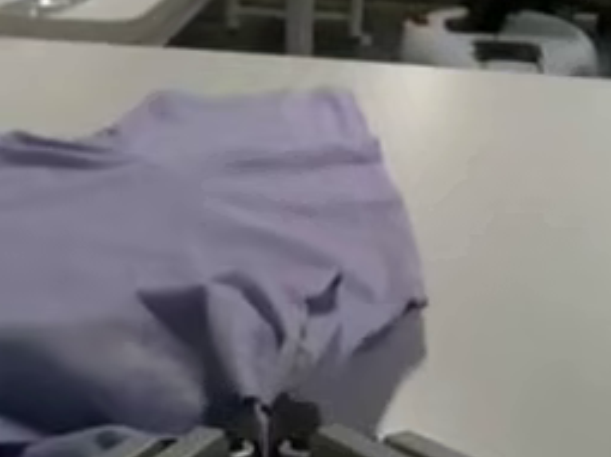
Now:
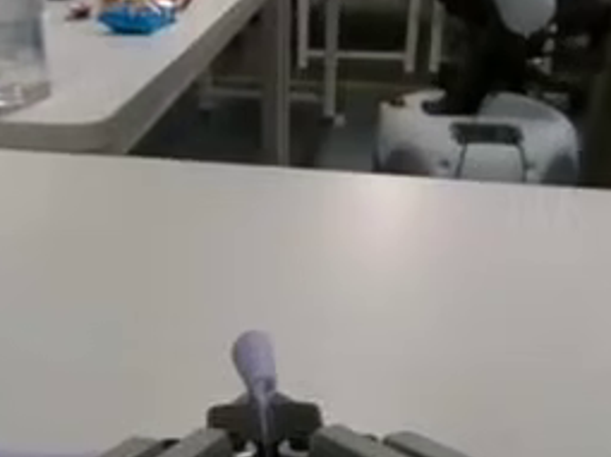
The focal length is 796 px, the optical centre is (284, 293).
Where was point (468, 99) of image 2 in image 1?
[490, 16]
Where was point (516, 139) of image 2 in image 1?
[535, 57]
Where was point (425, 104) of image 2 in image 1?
[448, 21]
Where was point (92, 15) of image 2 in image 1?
out of view
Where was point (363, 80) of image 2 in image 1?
out of view
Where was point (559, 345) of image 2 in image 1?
[493, 184]
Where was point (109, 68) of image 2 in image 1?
out of view
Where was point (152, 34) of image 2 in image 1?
out of view
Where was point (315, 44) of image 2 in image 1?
out of view
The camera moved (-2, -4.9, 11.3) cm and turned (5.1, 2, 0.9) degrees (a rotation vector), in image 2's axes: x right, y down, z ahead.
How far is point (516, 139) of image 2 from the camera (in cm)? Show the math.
Same point in image 1: (535, 57)
Lens distortion: small
Without the rotation = (535, 57) rotated by (-5.1, -2, -0.9) degrees = (497, 131)
Parallax in x = 497 - 516 = -19 px
Pixels from centre = 497 - 284 = 213 px
Depth = (focal length * move right - pixels from centre * move ahead) / parallax = (796 * (-2) - 213 * 11.3) / (-19) = (-1592 - 2406.9) / (-19) = -3998.9 / (-19) = 210.5 cm
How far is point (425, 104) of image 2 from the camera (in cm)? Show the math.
Same point in image 1: (448, 21)
Lens distortion: small
Without the rotation = (448, 21) rotated by (-5.1, -2, -0.9) degrees = (412, 97)
Parallax in x = 412 - 425 = -13 px
Pixels from centre = 412 - 284 = 128 px
Depth = (focal length * move right - pixels from centre * move ahead) / parallax = (796 * (-2) - 128 * 11.3) / (-13) = (-1592 - 1446.4) / (-13) = -3038.4 / (-13) = 233.7 cm
